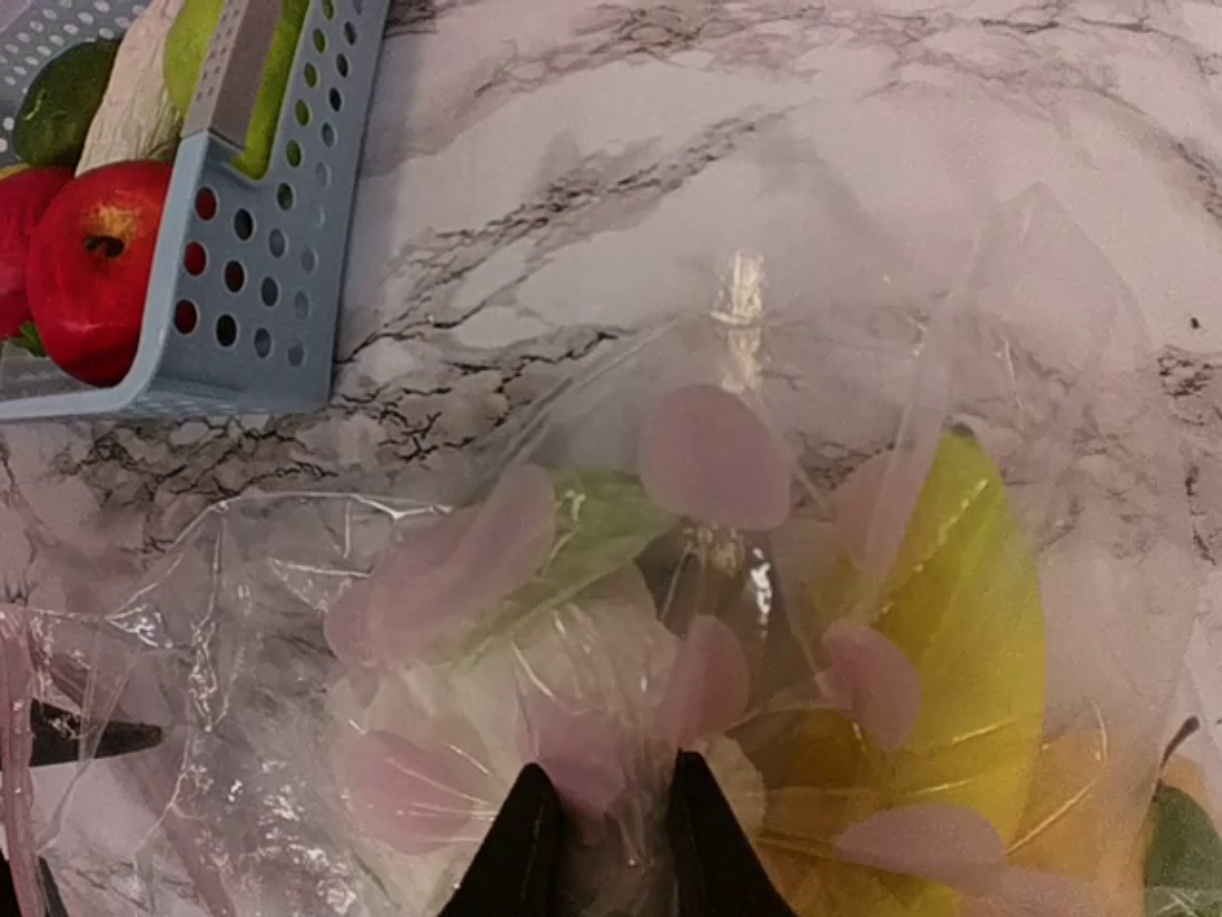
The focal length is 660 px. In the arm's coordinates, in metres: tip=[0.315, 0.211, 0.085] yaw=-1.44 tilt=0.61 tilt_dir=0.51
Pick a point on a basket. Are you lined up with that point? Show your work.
Basket: at (239, 335)
Going straight down, the gripper lands at: (611, 783)
Offset right in the image: about -0.106 m
Offset up in the image: about 0.089 m
Image right, in the arm's axes = (cos(yaw), sin(yaw)) = (cos(-1.44), sin(-1.44)) = (0.130, -0.991)
Image up, in the arm's axes = (-sin(yaw), cos(yaw)) = (0.991, 0.130)
Move = offset right * image right + offset up * image up = -0.106 * (0.130, -0.991) + 0.089 * (0.991, 0.130) = (0.074, 0.117) m
Target = tip + move = (0.315, 0.211) + (0.074, 0.117) = (0.389, 0.328) m
Distance to move = sqrt(0.074^2 + 0.117^2) = 0.138 m
Lined up (within 0.02 m)? 0.138 >= 0.02, so no
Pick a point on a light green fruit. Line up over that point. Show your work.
Light green fruit: at (193, 29)
Going straight down, the gripper lands at: (611, 783)
Offset right in the image: about -0.140 m
Offset up in the image: about 0.198 m
Image right, in the arm's axes = (cos(yaw), sin(yaw)) = (cos(-1.44), sin(-1.44)) = (0.130, -0.991)
Image up, in the arm's axes = (-sin(yaw), cos(yaw)) = (0.991, 0.130)
Move = offset right * image right + offset up * image up = -0.140 * (0.130, -0.991) + 0.198 * (0.991, 0.130) = (0.178, 0.164) m
Target = tip + move = (0.315, 0.211) + (0.178, 0.164) = (0.493, 0.375) m
Distance to move = sqrt(0.178^2 + 0.164^2) = 0.242 m
Already lined up (within 0.02 m)? 0.242 >= 0.02, so no
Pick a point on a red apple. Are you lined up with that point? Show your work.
Red apple: at (96, 237)
Going straight down, the gripper lands at: (611, 783)
Offset right in the image: about -0.159 m
Offset up in the image: about 0.123 m
Image right, in the arm's axes = (cos(yaw), sin(yaw)) = (cos(-1.44), sin(-1.44)) = (0.130, -0.991)
Image up, in the arm's axes = (-sin(yaw), cos(yaw)) = (0.991, 0.130)
Move = offset right * image right + offset up * image up = -0.159 * (0.130, -0.991) + 0.123 * (0.991, 0.130) = (0.101, 0.174) m
Target = tip + move = (0.315, 0.211) + (0.101, 0.174) = (0.416, 0.385) m
Distance to move = sqrt(0.101^2 + 0.174^2) = 0.201 m
Lined up (within 0.02 m)? 0.201 >= 0.02, so no
